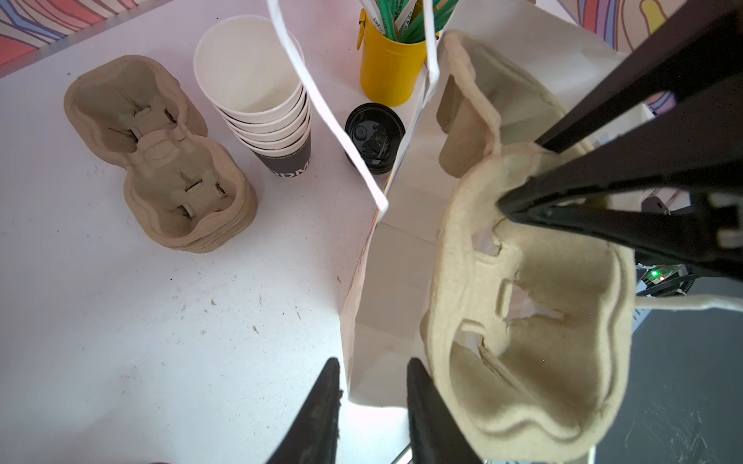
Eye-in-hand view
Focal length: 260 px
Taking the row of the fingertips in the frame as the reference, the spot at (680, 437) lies below it.
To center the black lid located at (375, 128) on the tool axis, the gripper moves 0.5 cm right and 4.0 cm up.
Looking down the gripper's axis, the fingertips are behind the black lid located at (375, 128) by 33.6 cm.
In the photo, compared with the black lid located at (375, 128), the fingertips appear lower.
